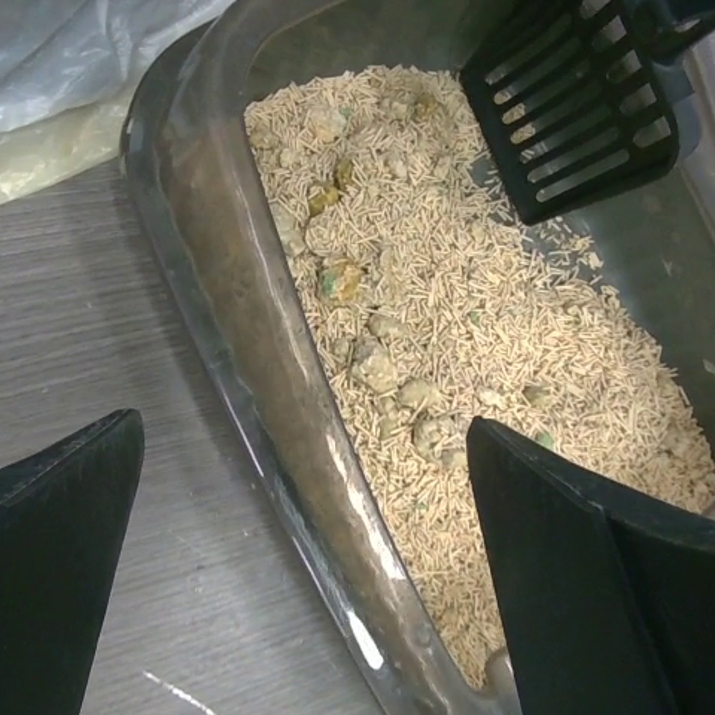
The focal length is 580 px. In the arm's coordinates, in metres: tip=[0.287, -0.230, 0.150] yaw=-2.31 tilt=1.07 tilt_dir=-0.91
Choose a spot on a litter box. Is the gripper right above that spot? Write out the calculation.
Litter box: pixel (684, 245)
Going straight down, the gripper lands at: (248, 434)
Offset right in the picture ≈ 0.231 m
Offset up in the picture ≈ 0.103 m
Picture right, in the arm's axes = (cos(yaw), sin(yaw)) = (cos(-2.31), sin(-2.31)) = (-0.674, -0.739)
Picture up, in the arm's axes = (-sin(yaw), cos(yaw)) = (0.739, -0.674)
Move = offset right × picture right + offset up × picture up = 0.231 × (-0.674, -0.739) + 0.103 × (0.739, -0.674) = (-0.080, -0.240) m
Goal = tip + move = (0.287, -0.230) + (-0.080, -0.240) = (0.207, -0.470) m
Length of the move = √((-0.080)² + (-0.240)²) = 0.253 m
Lined up (within 0.02 m)? 0.253 ≥ 0.02, so no
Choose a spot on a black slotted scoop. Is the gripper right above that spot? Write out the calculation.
Black slotted scoop: pixel (577, 88)
Going straight down, the gripper lands at: (248, 434)
Offset right in the picture ≈ 0.145 m
Offset up in the picture ≈ 0.160 m
Picture right, in the arm's axes = (cos(yaw), sin(yaw)) = (cos(-2.31), sin(-2.31)) = (-0.674, -0.739)
Picture up, in the arm's axes = (-sin(yaw), cos(yaw)) = (0.739, -0.674)
Move = offset right × picture right + offset up × picture up = 0.145 × (-0.674, -0.739) + 0.160 × (0.739, -0.674) = (0.021, -0.215) m
Goal = tip + move = (0.287, -0.230) + (0.021, -0.215) = (0.308, -0.445) m
Length of the move = √(0.021² + (-0.215)²) = 0.216 m
Lined up (within 0.02 m)? 0.216 ≥ 0.02, so no
